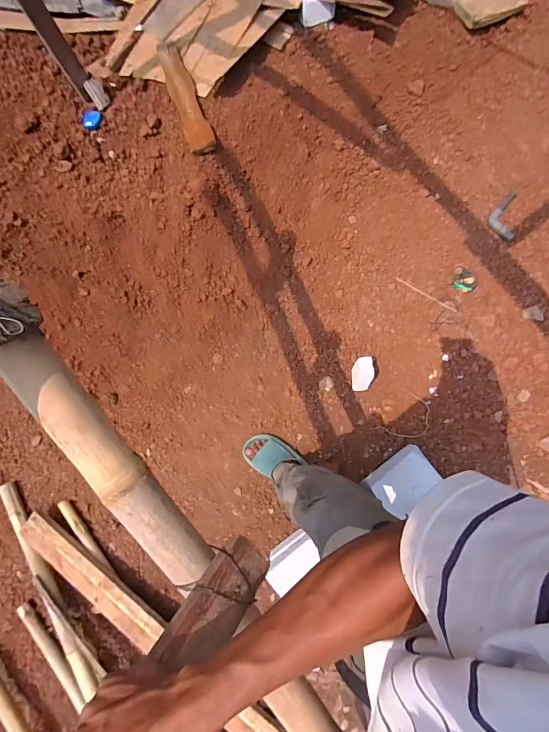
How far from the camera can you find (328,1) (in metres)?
1.347

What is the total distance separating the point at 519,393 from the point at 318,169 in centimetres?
107.9

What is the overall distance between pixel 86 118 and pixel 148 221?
1.575 feet

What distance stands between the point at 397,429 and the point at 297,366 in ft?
1.327

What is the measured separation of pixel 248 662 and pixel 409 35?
190.3 cm

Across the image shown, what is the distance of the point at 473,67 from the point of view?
1.434 meters

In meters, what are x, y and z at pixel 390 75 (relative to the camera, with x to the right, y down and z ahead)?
(0.428, -1.070, 1.408)

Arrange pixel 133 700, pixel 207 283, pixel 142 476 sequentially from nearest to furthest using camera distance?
1. pixel 133 700
2. pixel 142 476
3. pixel 207 283

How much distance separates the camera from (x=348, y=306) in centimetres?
139.6

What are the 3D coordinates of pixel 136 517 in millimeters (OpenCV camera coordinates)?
(-147, 162, 408)

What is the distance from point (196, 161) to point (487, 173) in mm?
1056

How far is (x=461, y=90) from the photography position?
1.431 meters

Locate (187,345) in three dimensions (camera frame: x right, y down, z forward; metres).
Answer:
(-0.316, -0.073, 1.381)

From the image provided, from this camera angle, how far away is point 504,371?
130.9cm

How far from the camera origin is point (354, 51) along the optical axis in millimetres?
1361

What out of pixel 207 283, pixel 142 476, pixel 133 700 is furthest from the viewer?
pixel 207 283

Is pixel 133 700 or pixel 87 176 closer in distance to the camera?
pixel 133 700

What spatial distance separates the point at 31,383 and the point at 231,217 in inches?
45.40

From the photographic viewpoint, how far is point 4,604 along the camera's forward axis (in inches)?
58.05

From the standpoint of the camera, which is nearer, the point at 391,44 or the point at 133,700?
the point at 133,700

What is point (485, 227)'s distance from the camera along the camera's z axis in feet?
4.570

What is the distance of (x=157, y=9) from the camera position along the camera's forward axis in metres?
1.485
